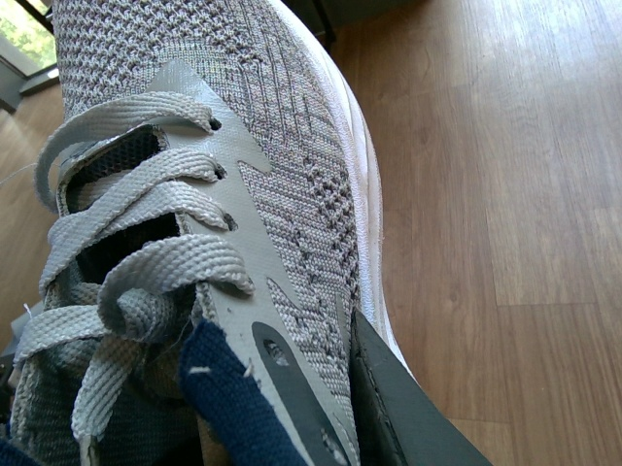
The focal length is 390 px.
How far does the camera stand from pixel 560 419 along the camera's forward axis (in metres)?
0.433

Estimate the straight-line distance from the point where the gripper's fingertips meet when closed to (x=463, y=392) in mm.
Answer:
461

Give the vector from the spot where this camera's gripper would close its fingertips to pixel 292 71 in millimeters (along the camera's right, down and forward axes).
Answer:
(-13, -71, 12)

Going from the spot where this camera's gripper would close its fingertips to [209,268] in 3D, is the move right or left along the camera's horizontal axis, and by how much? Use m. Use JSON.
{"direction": "left", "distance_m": 0.025}

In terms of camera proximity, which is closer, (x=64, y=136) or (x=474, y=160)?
(x=64, y=136)

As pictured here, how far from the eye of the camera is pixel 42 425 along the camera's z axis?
0.079 m

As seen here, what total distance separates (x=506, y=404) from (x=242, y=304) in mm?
504

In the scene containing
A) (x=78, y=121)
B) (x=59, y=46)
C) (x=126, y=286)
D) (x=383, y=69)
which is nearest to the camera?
(x=126, y=286)

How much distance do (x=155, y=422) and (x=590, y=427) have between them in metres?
0.502

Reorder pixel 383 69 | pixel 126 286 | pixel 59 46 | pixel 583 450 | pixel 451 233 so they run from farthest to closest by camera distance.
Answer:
pixel 383 69 > pixel 451 233 > pixel 583 450 > pixel 59 46 > pixel 126 286

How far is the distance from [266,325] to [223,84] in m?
0.067

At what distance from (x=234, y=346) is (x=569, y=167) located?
0.641 m

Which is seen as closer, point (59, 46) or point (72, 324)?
point (72, 324)

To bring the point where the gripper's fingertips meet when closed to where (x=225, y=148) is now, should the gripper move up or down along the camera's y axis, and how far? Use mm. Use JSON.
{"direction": "up", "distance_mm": 43}

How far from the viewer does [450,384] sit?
1.624ft

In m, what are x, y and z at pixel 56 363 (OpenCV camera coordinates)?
(-0.054, 0.027, 0.081)

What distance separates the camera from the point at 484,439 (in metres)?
0.455

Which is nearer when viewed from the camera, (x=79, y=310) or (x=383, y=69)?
(x=79, y=310)

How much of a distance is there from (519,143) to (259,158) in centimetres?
63.2

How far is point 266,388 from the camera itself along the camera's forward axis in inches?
2.39

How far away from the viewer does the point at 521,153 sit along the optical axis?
59.9 centimetres

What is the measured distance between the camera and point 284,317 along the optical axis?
0.072 metres

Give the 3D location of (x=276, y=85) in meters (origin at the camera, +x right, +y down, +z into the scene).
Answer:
(-0.010, -0.042, 0.107)

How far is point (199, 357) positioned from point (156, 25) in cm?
9.9

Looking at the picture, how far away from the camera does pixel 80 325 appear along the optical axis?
0.076m

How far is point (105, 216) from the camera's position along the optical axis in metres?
0.076

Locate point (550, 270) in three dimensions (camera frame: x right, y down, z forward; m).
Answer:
(0.316, 0.043, 0.507)
